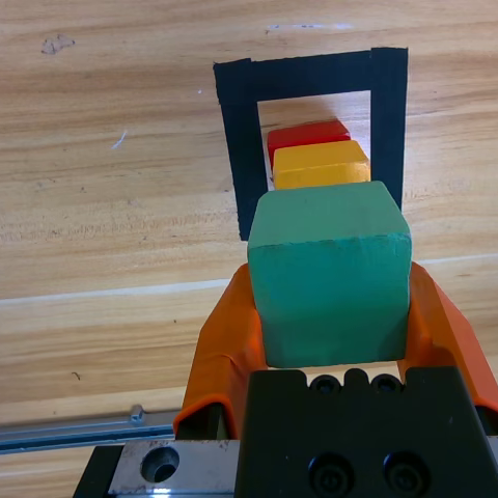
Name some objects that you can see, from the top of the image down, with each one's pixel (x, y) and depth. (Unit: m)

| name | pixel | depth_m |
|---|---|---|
| black tape square | [241, 84] | 0.217 |
| red block | [329, 131] | 0.221 |
| yellow block | [340, 162] | 0.159 |

